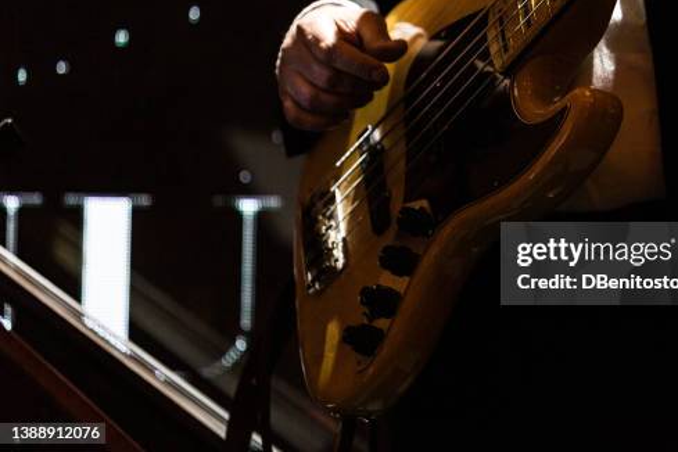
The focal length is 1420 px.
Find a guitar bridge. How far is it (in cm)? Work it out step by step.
Location: (322, 243)
Edges: (322, 192), (323, 289)
Size in pixels = sqrt((323 - 322)**2 + (289 - 192)**2) = 97 px
True size ~ 8.0 cm
Depth = focal length * true size / size in pixels = 1420 * 8.0 / 97 = 117.1 cm
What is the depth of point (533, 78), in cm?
100.4
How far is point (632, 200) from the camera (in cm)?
99.7
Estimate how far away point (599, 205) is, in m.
1.010
